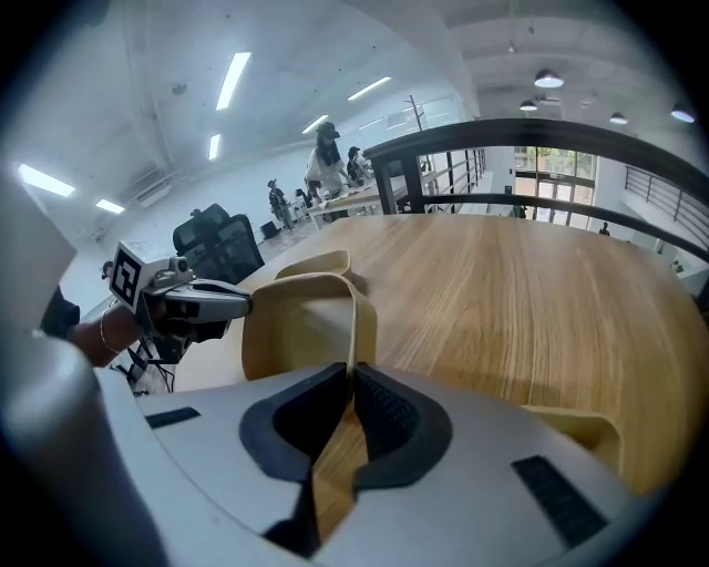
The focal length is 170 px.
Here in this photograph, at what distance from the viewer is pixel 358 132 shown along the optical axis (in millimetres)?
4198

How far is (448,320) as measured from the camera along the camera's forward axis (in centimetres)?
19.0

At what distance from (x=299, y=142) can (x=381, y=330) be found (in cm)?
666.1

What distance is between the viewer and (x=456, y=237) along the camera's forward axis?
334mm

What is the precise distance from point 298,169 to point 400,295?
625.8 cm

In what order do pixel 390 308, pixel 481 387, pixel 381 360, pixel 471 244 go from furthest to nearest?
pixel 471 244
pixel 390 308
pixel 381 360
pixel 481 387

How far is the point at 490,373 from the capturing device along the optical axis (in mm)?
124

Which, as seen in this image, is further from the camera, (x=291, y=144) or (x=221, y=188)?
(x=291, y=144)

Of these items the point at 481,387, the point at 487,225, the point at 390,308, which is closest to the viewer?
the point at 481,387

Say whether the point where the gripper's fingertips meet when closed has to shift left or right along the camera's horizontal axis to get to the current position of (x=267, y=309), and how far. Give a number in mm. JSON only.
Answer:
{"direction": "left", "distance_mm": 94}

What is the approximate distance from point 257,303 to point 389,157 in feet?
2.20

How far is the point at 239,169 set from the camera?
149.02 inches

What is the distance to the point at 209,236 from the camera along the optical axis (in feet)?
2.56

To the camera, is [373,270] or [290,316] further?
[373,270]

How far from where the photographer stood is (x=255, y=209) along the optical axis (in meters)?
4.53

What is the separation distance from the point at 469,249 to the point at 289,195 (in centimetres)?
596.5

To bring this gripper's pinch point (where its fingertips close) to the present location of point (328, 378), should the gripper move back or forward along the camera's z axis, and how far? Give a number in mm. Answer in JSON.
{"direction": "back", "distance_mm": 19}

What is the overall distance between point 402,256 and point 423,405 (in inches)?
12.23

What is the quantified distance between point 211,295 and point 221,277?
3.131 feet

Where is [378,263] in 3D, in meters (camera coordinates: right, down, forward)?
(0.054, -0.038, 0.350)

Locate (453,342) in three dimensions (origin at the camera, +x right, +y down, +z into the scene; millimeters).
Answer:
(114, 70, 166)

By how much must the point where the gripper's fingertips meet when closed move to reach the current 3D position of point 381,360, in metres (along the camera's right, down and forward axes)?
(0.040, 0.039, 0.073)

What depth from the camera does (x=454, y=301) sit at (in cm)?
20.9

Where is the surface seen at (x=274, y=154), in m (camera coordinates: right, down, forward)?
(-2.468, -3.987, 4.229)

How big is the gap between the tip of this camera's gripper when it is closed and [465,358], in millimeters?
135

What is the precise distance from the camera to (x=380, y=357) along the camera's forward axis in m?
0.18

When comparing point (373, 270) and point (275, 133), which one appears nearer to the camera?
point (373, 270)
